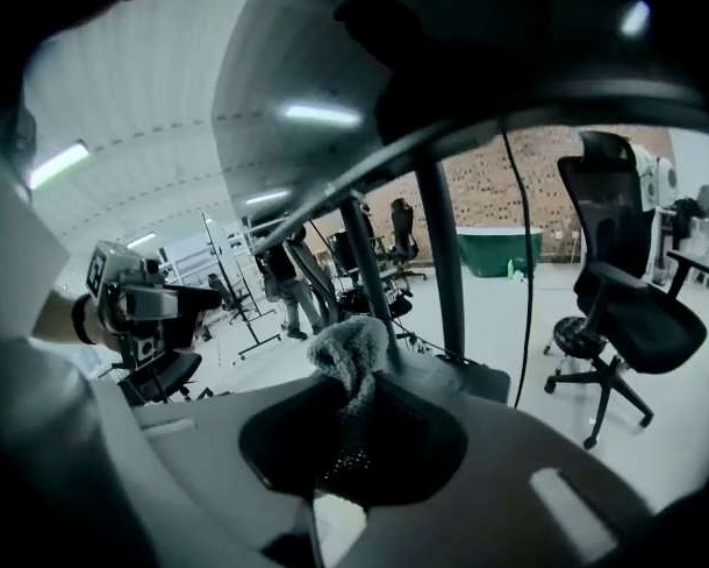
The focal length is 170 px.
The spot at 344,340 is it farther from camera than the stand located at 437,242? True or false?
false

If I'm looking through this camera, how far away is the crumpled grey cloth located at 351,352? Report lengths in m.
Depth: 0.097m.

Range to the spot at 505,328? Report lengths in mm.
The depth is 1115mm.

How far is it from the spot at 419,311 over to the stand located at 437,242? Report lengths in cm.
That's roughly 166.2cm.

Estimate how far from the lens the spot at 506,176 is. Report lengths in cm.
I'd estimate 170.0cm.

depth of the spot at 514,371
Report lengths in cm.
That's 76.5cm.

